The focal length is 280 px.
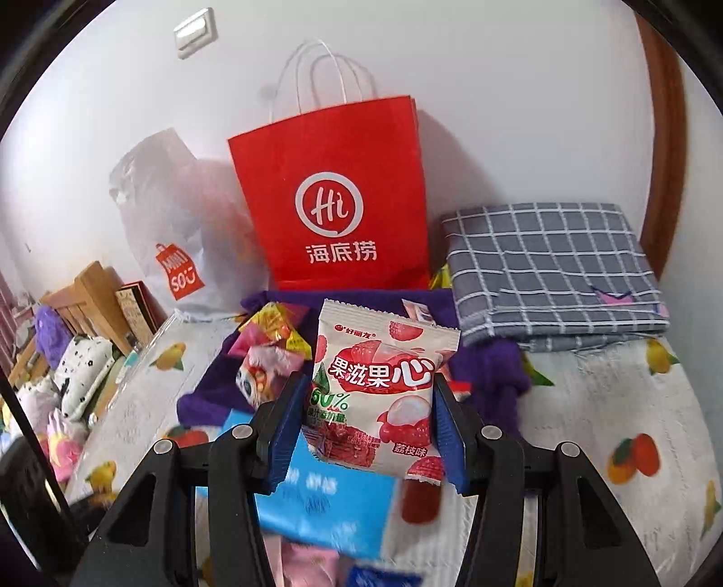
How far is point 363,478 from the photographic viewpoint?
0.15m

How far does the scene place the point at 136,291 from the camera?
613 millimetres

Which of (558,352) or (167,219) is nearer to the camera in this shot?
(558,352)

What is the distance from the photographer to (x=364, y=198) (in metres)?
0.30

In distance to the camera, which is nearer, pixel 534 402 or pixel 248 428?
pixel 248 428

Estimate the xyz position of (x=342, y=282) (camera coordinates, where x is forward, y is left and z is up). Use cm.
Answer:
(38.0, 3.4, 3.3)

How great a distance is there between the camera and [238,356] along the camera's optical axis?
29.5 centimetres

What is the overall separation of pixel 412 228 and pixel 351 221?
7.2 cm

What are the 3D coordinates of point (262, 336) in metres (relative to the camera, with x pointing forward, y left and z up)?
(0.314, 0.124, -0.034)

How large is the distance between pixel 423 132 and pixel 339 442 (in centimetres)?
39.2

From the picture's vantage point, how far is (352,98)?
0.31m

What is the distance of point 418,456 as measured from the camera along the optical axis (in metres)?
0.09

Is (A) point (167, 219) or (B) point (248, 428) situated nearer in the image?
(B) point (248, 428)

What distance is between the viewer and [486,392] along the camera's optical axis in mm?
241

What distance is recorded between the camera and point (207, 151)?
37.4cm

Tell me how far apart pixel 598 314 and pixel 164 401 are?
0.57m

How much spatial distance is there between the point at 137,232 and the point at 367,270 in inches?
14.60

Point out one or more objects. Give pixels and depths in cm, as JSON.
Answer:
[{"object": "red paper bag", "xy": [334, 199], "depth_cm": 30.4}, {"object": "folded grey checked cloth", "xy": [551, 267], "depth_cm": 30.7}]
